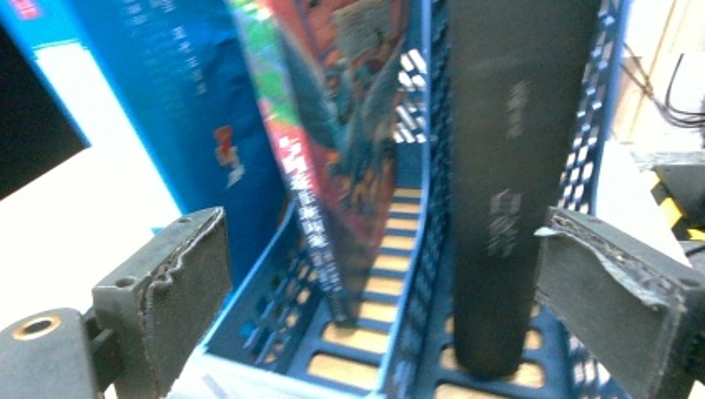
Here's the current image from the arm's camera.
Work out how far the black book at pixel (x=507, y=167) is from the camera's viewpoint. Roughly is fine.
12 centimetres
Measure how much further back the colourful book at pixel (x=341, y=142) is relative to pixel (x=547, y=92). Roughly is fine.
10 centimetres
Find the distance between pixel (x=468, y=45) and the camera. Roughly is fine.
11 centimetres
